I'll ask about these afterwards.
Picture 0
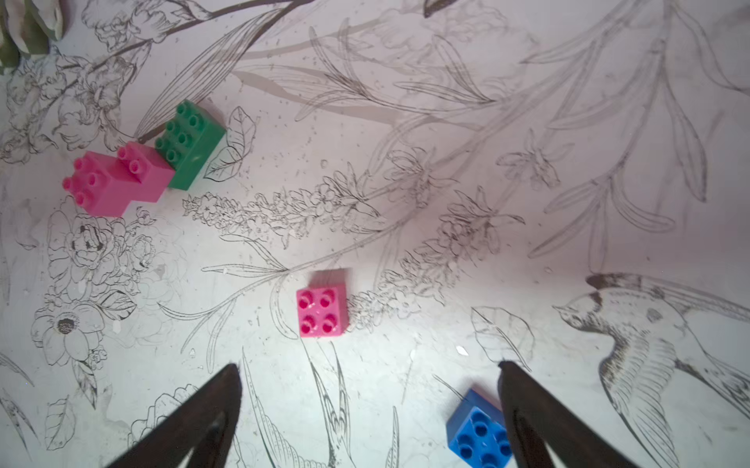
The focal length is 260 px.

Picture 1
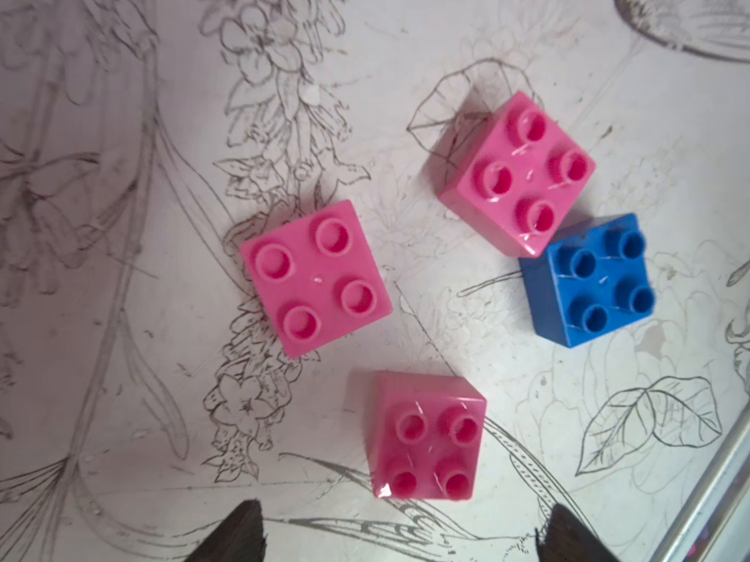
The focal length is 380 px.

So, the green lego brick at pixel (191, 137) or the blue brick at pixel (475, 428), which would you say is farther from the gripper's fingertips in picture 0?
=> The green lego brick
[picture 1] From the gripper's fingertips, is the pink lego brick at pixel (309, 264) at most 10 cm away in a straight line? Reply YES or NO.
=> YES
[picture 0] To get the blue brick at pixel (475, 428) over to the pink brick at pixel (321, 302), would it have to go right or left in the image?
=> Left
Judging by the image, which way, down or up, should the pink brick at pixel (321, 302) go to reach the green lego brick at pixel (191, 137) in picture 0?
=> Up
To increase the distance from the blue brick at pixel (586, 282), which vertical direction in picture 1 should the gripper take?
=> Down
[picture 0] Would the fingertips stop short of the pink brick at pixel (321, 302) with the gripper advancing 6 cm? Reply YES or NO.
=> YES
